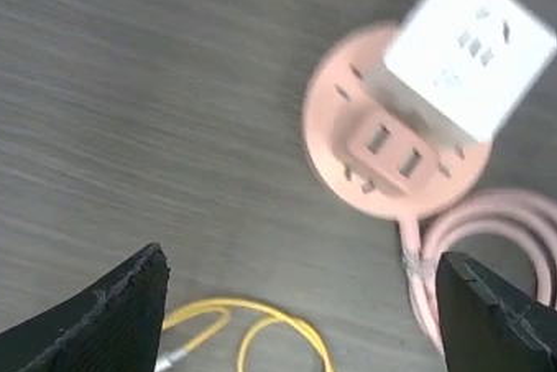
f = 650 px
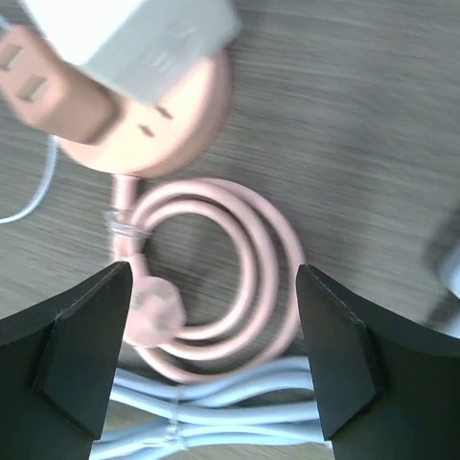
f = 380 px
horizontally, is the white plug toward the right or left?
Left
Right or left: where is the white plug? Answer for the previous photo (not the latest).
Right
